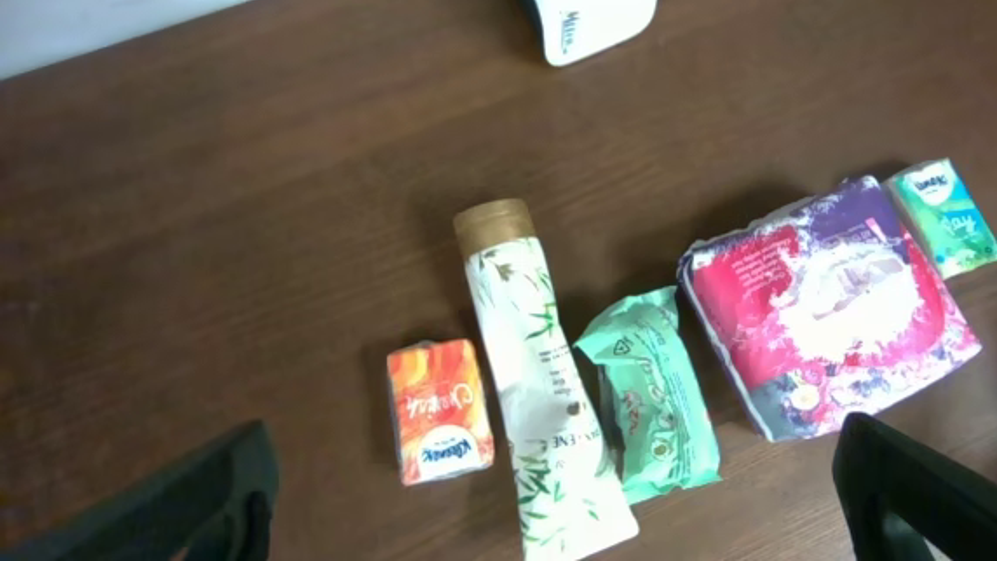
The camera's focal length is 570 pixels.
Prompt: How much approach distance remains between the fingertips and the small orange packet at (443, 431) (mm)? Roughly is fine.
Response: ~178 mm

Prompt: In your own frame, how far and which ways do you need to move to touch the tube (mm)? Roughly is fine.
Response: right: 10 mm, down: 192 mm, forward: 143 mm

Prompt: After a 100 mm push forward along its pointing axis, is the end effector still shy of the teal packet at (630, 342)? Return a boolean.
Response: true

